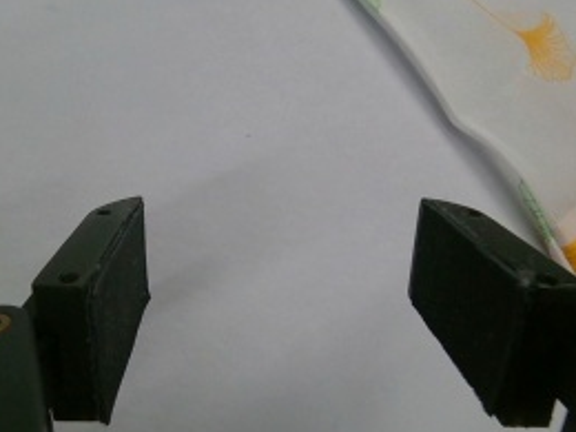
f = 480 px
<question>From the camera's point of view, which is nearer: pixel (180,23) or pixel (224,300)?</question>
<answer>pixel (224,300)</answer>
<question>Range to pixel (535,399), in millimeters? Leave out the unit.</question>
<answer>78</answer>
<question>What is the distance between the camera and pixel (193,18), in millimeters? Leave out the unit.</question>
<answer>181</answer>
